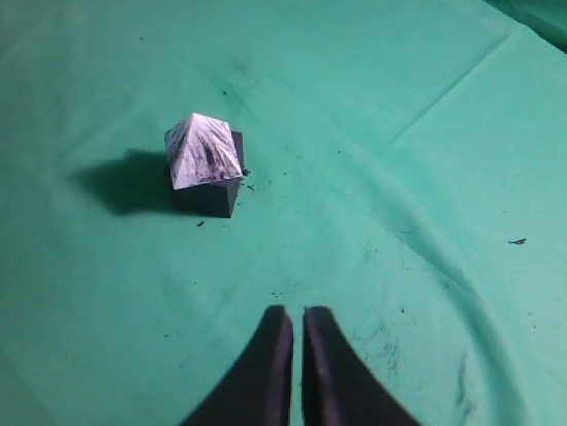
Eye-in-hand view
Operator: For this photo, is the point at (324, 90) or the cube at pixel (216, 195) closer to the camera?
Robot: Looks like the cube at pixel (216, 195).
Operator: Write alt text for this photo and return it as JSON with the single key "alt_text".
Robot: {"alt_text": "A shiny pyramid-shaped object on a dark block, resting on a wrinkled green cloth, with dark gripper fingers at the bottom edge."}
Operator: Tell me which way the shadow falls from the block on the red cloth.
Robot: To the left, but the cloth is green.
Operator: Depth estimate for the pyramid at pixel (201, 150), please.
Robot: About 42.8 cm.
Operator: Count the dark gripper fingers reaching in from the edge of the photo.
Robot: Two
